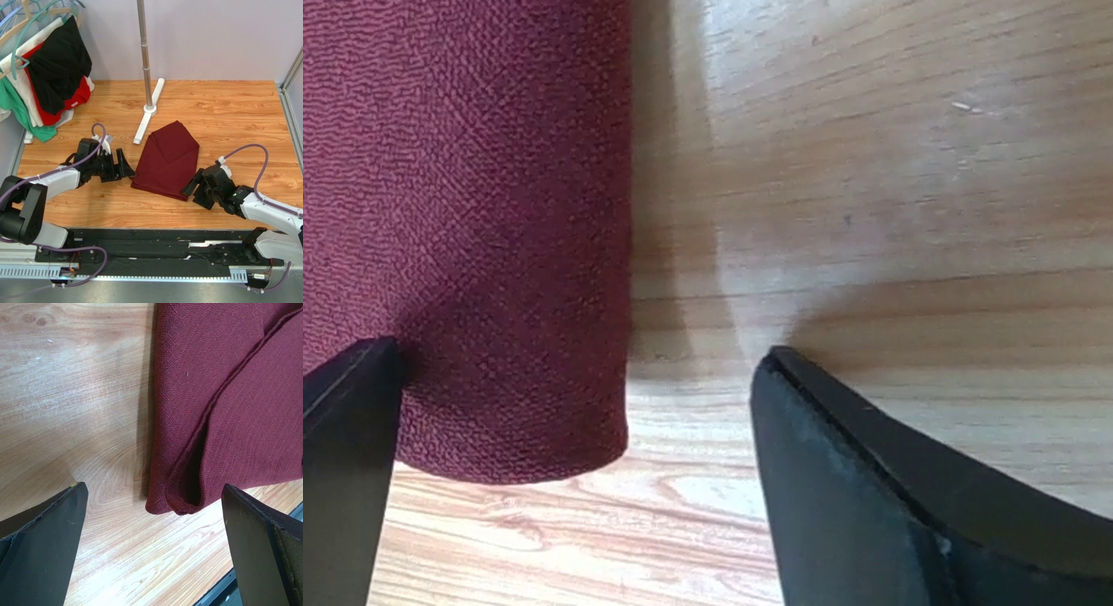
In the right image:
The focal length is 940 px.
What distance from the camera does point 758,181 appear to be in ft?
0.455

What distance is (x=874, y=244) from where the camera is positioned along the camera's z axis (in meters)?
0.135

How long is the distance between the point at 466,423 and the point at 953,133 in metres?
0.094

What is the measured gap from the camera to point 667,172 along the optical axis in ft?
0.479

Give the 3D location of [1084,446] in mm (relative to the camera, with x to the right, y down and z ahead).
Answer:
(50, 19, 135)

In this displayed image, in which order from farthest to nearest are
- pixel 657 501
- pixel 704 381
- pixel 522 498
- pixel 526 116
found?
pixel 522 498 > pixel 657 501 > pixel 704 381 > pixel 526 116

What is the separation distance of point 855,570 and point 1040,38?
2.47 inches

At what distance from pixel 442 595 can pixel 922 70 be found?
0.641ft

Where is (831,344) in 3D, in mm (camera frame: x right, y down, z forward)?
(18, 6, 147)

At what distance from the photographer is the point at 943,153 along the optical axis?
12.4cm

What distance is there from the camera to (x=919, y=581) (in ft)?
0.265

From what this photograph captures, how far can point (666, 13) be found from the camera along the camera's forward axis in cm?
13.2

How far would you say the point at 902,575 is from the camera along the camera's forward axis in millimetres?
85

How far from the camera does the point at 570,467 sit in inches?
6.50

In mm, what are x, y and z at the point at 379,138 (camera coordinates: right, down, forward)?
(-55, -28, 152)

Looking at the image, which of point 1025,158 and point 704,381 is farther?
point 704,381

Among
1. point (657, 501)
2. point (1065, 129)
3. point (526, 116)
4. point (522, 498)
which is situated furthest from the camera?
point (522, 498)

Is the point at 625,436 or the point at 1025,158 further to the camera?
the point at 625,436

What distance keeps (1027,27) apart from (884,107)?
0.066ft

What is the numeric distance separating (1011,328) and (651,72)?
62mm

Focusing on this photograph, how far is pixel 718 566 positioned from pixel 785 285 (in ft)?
0.222

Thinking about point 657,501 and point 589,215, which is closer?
point 589,215

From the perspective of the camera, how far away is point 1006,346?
0.133m
